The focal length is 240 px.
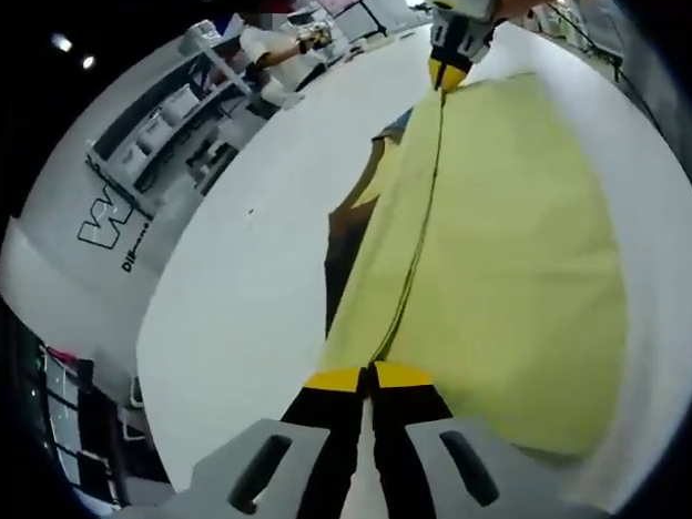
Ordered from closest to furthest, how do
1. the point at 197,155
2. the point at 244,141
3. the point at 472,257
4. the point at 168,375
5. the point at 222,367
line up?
the point at 472,257 → the point at 222,367 → the point at 168,375 → the point at 244,141 → the point at 197,155

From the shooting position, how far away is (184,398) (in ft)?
0.73

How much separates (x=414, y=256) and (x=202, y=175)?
244.2 cm

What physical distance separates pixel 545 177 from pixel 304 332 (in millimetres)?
203

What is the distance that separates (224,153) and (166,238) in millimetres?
1299

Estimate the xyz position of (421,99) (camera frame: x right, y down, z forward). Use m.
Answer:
(0.100, -0.216, 0.251)

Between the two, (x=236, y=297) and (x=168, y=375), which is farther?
(x=168, y=375)

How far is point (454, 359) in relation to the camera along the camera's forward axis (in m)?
0.10

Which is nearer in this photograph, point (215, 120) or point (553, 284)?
point (553, 284)

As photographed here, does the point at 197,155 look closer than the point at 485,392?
No

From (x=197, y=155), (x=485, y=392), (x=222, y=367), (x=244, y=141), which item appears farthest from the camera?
(x=197, y=155)

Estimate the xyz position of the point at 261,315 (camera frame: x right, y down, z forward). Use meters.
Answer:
(-0.081, 0.053, 0.209)

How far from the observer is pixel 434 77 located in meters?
0.23

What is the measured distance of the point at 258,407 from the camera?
0.15 metres

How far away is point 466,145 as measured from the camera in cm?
16.2

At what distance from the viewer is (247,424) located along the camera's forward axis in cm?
15.0

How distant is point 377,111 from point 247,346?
0.36 meters

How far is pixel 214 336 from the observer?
24.1 cm

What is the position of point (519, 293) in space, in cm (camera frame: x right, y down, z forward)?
(8.4, 1.6, 9.1)

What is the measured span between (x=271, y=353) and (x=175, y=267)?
57.2cm

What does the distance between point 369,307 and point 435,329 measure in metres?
0.04

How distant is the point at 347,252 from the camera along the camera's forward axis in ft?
0.60

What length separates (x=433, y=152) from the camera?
0.18 metres
